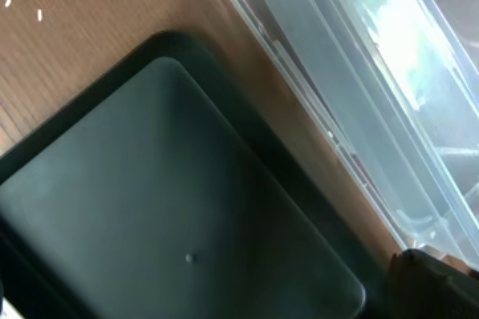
Could you tell me how far to the left or right the black tray at (162, 213) is from the fingers in meters? Roughly is fine.
Answer:
Left 0.02 meters.
What's the along-axis gap between the gripper tips and the black tray at (162, 213) in meters? Roughly is fine.
Answer:
0.17 meters.
